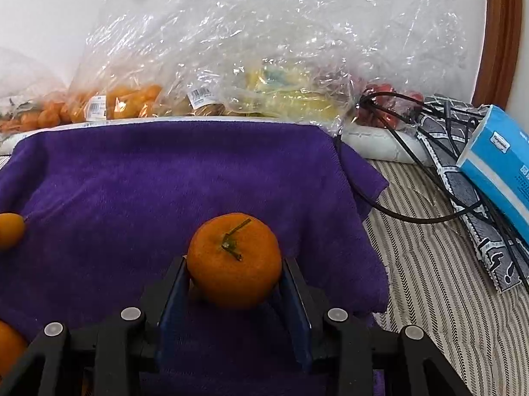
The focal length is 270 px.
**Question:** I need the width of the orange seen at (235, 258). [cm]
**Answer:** 4 cm

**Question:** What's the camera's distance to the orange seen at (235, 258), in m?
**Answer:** 0.10 m

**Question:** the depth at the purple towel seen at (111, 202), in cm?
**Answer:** 21 cm

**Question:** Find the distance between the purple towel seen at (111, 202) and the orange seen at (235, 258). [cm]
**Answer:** 15 cm

